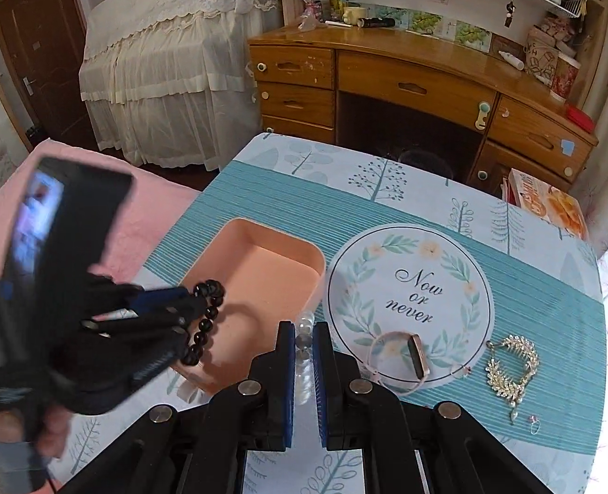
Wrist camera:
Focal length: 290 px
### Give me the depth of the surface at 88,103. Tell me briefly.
The depth of the surface at 88,103 is 58.3 inches.

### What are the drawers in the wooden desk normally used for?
Storing things

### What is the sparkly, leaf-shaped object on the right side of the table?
It is a piece of jewelry that looks like a bracelet with a leafy design.

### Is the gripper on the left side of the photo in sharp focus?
No, the gripper on the left looks blurry.

